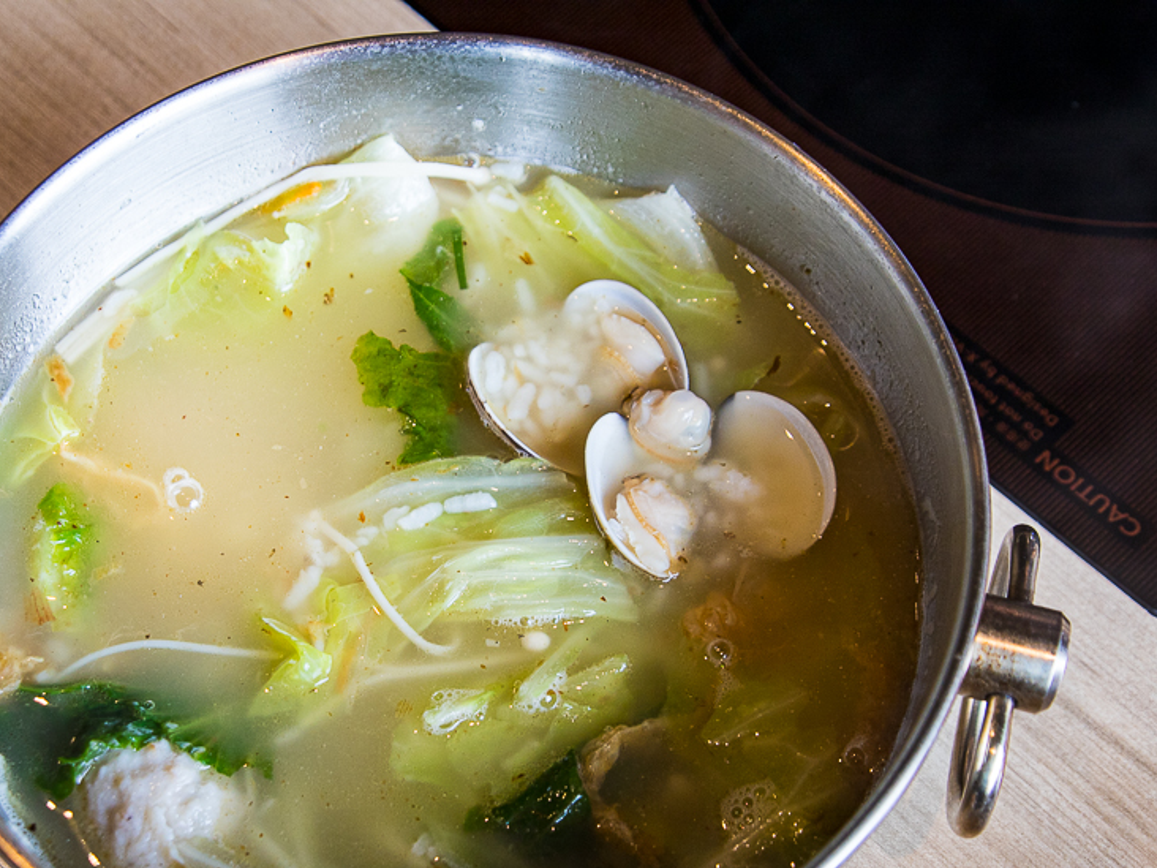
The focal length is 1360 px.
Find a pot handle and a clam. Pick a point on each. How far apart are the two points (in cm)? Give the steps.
Pot handle: pixel (1002, 679), depth ≈ 24.8 cm
Clam: pixel (716, 489), depth ≈ 29.7 cm
Difference in the image plane ≈ 5.6 cm
Depth difference = 29.7 − 24.8 = 4.9 cm
Distance = √(difference in the image plane² + depth difference²) = √(5.6² + 4.9²) = 7.4 cm
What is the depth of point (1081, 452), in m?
0.318
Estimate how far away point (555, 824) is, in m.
0.271
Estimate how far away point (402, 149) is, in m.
0.334
